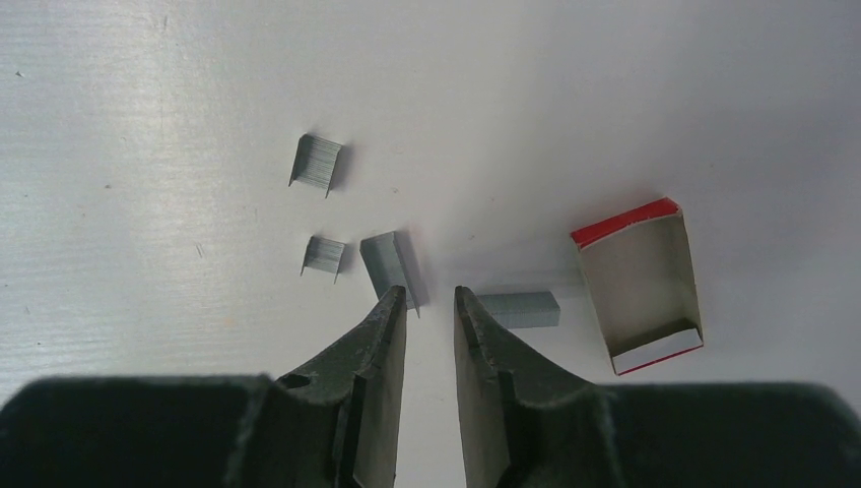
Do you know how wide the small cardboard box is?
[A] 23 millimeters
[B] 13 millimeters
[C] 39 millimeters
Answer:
C
